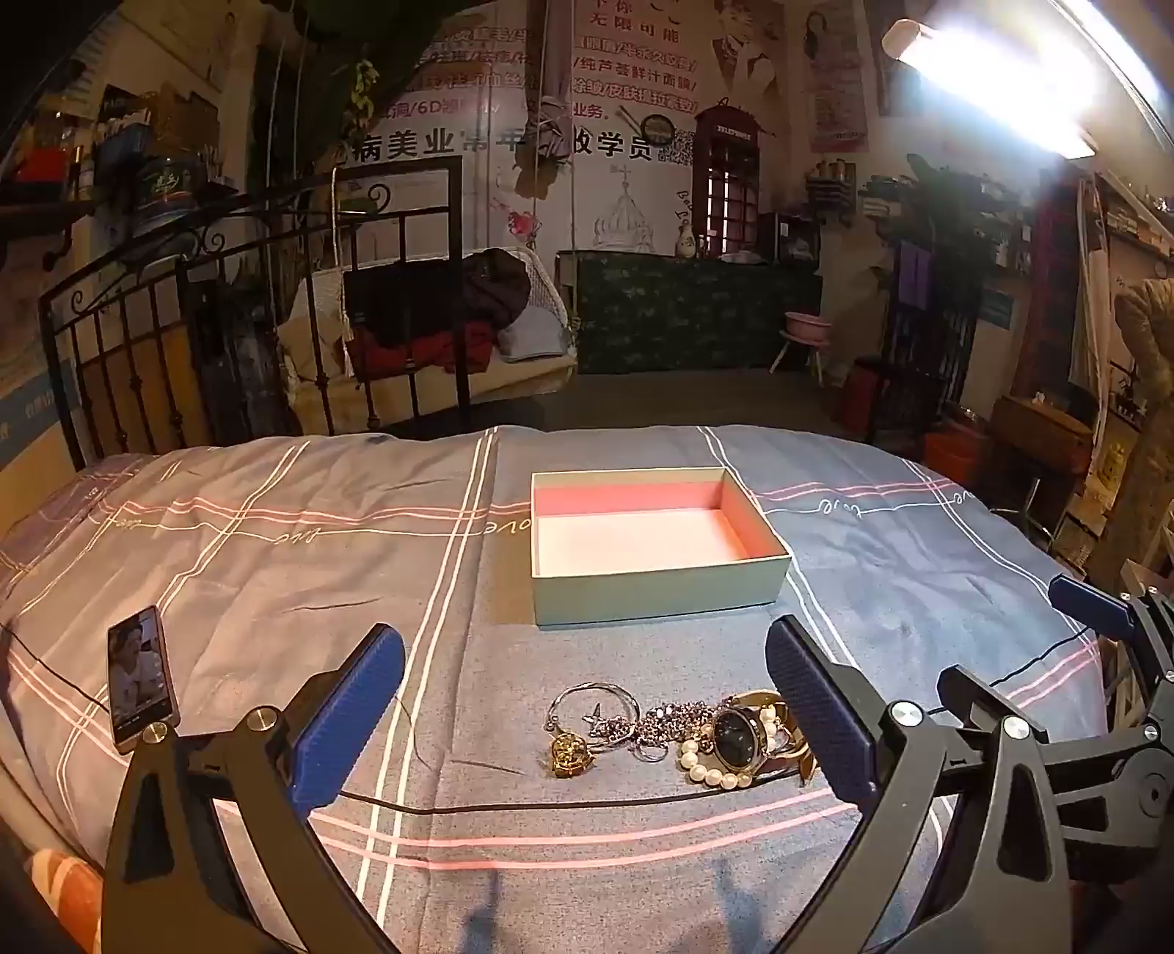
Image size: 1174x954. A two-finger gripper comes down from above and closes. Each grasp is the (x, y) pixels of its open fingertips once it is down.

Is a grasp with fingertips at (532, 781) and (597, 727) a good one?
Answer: Yes

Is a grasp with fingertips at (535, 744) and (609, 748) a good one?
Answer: Yes

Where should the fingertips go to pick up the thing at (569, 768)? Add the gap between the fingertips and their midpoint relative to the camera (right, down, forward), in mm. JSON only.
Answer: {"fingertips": [[537, 745], [602, 768]], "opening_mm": 41, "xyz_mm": [-10, 151, 229]}

